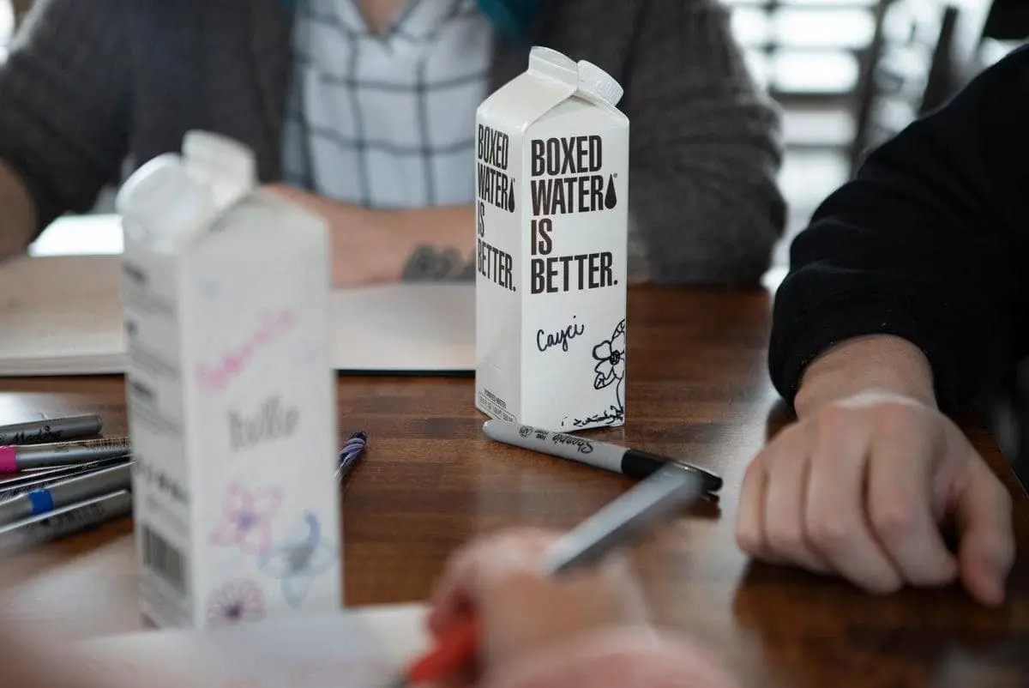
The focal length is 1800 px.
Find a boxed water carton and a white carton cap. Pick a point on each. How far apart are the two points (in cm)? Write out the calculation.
Boxed water carton: pixel (230, 391), depth ≈ 74.8 cm
White carton cap: pixel (164, 204), depth ≈ 73.2 cm
Difference in the image plane ≈ 8.0 cm
Depth difference = 74.8 - 73.2 = 1.6 cm
Total distance = sqrt(difference in the image plane^2 + depth difference^2) = sqrt(8.0^2 + 1.6^2) = 8.2 cm
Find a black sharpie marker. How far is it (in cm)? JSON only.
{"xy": [590, 451], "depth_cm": 102.4}
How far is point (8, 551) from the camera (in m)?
0.912
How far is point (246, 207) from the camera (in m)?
0.763
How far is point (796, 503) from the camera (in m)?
0.891
